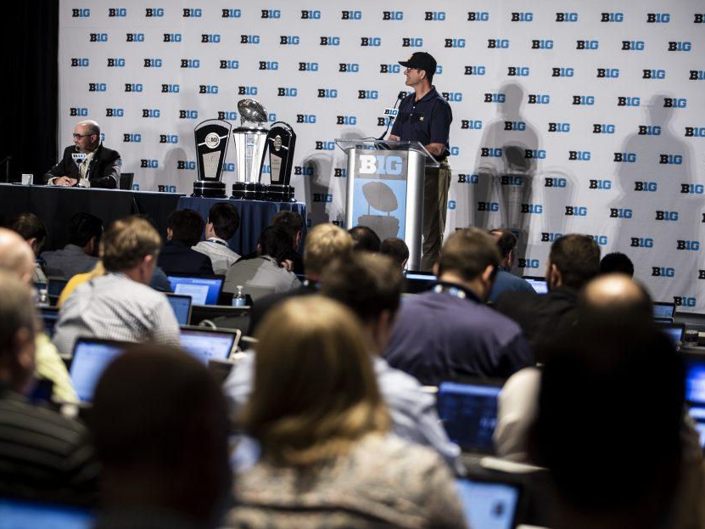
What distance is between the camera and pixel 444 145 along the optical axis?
18972 millimetres

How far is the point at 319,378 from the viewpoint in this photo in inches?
135

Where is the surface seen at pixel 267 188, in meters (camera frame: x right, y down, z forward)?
(-0.78, -0.70, 18.63)

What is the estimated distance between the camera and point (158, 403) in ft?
8.44

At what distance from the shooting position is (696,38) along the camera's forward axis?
20.4 metres

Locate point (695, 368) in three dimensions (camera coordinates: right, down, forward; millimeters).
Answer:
(1143, 348, 6759)

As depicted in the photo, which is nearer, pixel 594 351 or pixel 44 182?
pixel 594 351

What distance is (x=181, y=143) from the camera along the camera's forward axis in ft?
74.4

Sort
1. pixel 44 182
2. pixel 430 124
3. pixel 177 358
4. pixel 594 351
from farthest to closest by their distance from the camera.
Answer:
1. pixel 44 182
2. pixel 430 124
3. pixel 177 358
4. pixel 594 351

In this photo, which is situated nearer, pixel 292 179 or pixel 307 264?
pixel 307 264

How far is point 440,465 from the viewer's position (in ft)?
11.5

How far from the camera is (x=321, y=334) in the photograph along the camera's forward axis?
3.45 m

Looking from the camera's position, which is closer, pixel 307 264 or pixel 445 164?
pixel 307 264

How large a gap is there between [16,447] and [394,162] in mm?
12950

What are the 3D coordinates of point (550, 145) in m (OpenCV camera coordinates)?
(2.04, -1.23, 20.93)

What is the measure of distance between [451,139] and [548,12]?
5.49 ft

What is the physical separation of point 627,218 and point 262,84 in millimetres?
4348

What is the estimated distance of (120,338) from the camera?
7.49m

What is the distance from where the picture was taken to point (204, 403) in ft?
8.74

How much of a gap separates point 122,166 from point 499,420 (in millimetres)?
17934

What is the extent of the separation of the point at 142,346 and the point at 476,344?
12.5ft

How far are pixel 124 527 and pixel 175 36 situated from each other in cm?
2061

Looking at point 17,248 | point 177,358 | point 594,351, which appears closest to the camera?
point 594,351
